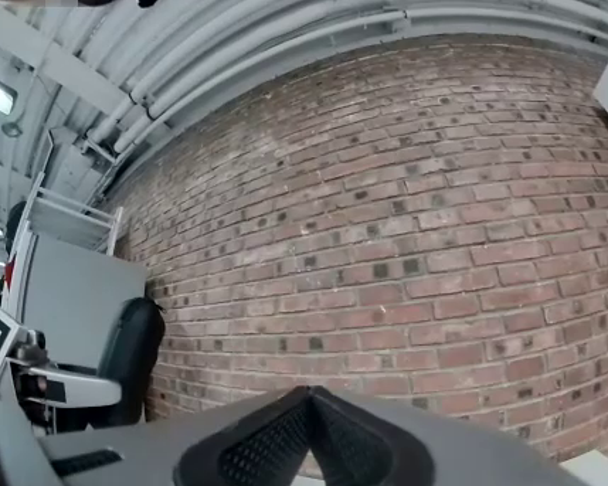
Given point x=235, y=89 and point x=444, y=312, return the one closer to the camera. Point x=444, y=312
Estimate the true distance between point x=444, y=312 and point x=179, y=156. (in centimetres) 157.5 centimeters
Depth to point x=424, y=189, please. (in centimetres) 57.0 centimeters
Looking at this photo, would you say point x=179, y=156 is nearer to the camera than point x=406, y=333? No
